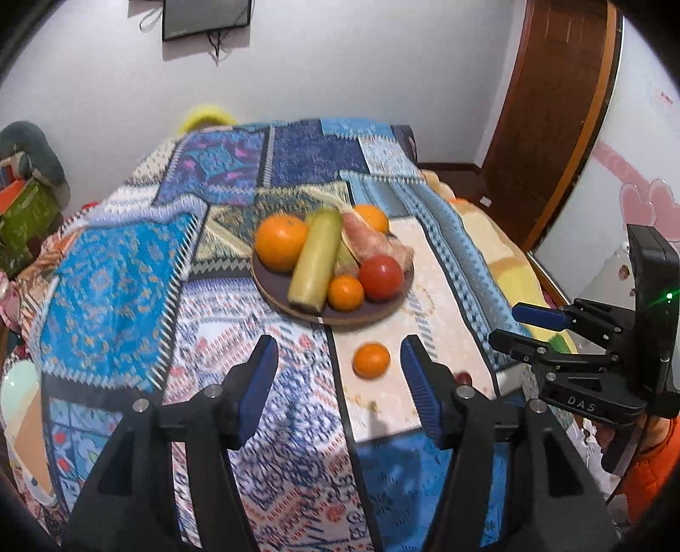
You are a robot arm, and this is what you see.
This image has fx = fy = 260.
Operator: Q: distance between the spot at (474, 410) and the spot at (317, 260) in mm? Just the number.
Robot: 201
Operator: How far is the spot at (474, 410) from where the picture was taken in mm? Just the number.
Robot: 65
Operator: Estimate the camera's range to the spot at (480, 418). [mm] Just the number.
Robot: 61
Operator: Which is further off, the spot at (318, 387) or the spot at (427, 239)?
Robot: spot at (427, 239)
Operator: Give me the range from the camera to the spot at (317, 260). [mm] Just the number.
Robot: 247
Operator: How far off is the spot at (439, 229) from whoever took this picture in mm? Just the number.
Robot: 391
